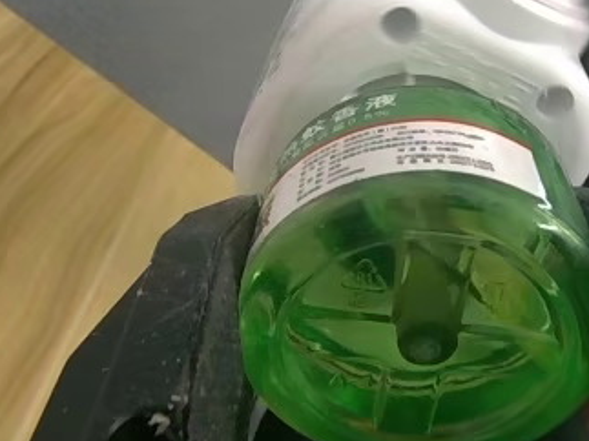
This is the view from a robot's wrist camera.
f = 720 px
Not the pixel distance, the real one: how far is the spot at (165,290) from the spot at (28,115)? 41.5 centimeters
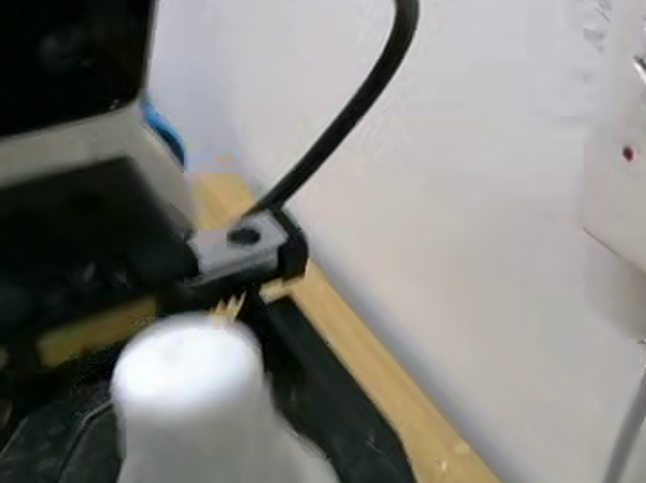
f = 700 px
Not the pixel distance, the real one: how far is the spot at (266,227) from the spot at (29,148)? 4.4 centimeters
